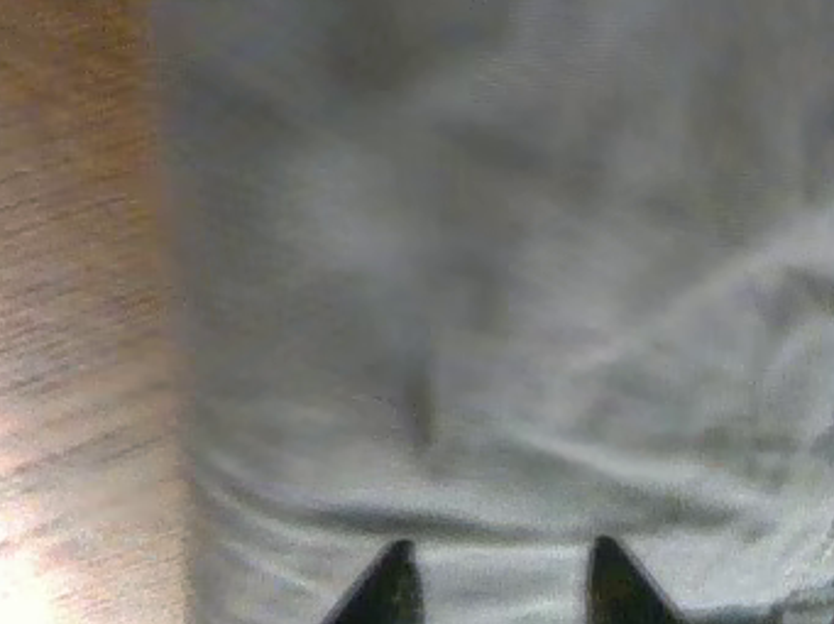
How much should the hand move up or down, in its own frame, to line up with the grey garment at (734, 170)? 29 millimeters up.
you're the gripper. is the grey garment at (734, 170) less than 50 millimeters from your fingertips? No.
